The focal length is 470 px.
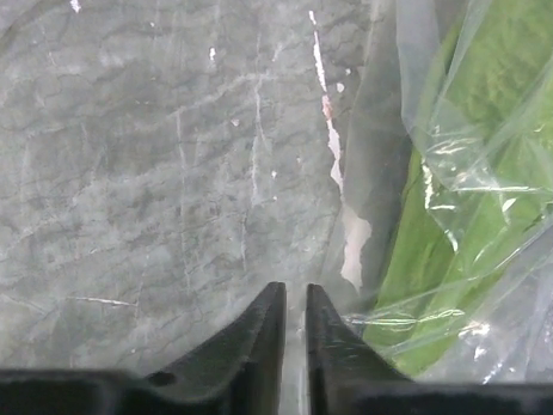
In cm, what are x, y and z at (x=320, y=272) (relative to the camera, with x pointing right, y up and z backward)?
(1.9, -2.8, -19.9)

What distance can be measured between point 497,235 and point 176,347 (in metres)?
0.14

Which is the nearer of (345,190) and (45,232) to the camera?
(45,232)

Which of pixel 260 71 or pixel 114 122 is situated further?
pixel 260 71

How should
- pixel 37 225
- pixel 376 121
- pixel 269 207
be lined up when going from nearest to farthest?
pixel 37 225 → pixel 269 207 → pixel 376 121

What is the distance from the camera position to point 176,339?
0.17 metres

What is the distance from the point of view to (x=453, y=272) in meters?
0.20

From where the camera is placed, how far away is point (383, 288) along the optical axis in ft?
0.68

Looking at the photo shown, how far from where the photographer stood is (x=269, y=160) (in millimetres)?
190

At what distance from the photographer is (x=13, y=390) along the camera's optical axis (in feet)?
0.11

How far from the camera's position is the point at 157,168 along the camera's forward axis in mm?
170

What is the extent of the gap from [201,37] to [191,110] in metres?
0.03

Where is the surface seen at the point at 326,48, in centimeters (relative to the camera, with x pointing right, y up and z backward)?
(2.2, 6.9, -20.6)

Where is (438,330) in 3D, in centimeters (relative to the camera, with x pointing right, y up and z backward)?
(7.3, -5.5, -20.2)

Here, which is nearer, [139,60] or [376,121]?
[139,60]

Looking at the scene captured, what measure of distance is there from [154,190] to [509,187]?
141mm

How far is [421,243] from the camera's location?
0.20 metres

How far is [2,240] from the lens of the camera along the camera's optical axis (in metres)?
0.15

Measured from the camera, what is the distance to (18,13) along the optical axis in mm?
153

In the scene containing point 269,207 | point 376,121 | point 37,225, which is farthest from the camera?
point 376,121

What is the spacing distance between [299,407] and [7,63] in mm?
162

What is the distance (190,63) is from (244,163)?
41 mm
